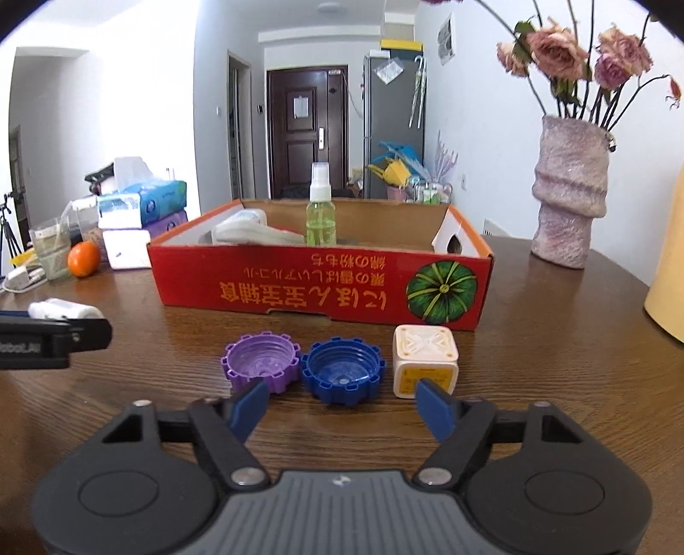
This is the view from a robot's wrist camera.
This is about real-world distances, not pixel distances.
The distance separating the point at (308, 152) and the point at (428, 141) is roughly 2.29 m.
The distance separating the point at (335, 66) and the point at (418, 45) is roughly 1.81 m.
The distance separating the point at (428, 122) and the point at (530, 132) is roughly 1.78 m.
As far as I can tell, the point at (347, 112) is 3.84 m from the camera.
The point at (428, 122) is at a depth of 2.34 m.
